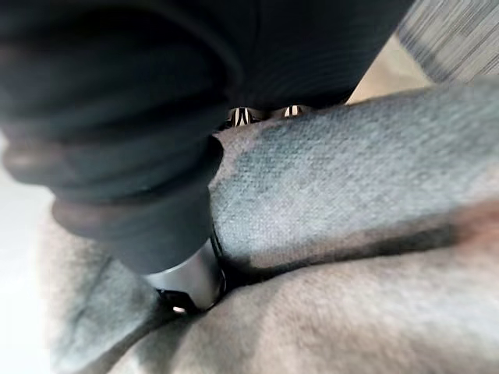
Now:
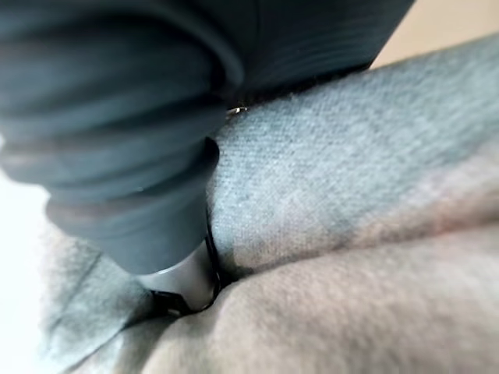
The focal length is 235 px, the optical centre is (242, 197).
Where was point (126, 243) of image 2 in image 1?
moved
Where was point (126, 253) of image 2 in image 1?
moved
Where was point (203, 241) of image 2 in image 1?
on the gripper
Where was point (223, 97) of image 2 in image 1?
on the gripper
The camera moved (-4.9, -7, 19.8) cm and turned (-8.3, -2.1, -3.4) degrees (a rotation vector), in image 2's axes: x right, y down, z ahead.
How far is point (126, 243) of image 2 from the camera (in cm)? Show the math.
Same point in image 1: it moved, so can't triangulate
Depth by eye ≈ 6.2 cm
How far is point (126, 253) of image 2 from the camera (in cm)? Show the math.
Same point in image 1: it moved, so can't triangulate
Depth by eye ≈ 6.4 cm
